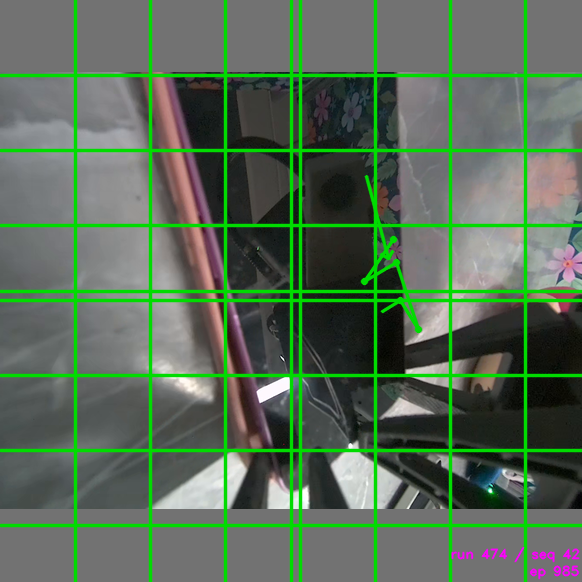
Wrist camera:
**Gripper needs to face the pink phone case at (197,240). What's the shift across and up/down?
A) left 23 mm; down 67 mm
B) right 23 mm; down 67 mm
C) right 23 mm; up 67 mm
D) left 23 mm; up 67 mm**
D

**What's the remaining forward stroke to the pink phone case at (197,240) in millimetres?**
12 mm

